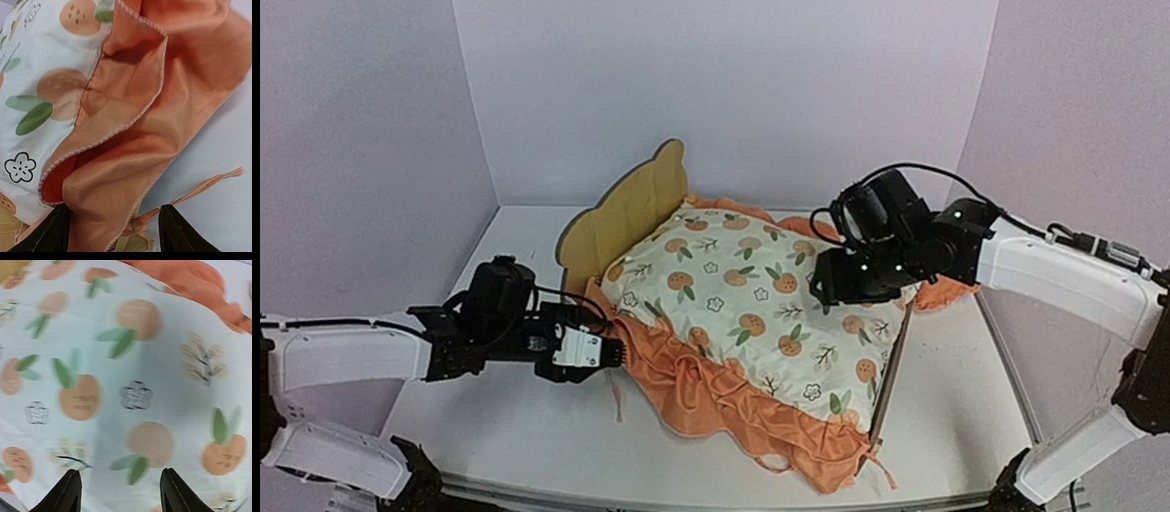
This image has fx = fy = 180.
how much do we translate the arm in the plane normal to the approach direction to target the orange ruffle seen at x=126, y=157
[cm]
Right 0.6 centimeters; up 3.2 centimeters
How far should I advance the hand so its fingertips are level with the orange ruffle seen at x=126, y=157? [cm]
1.3 centimeters
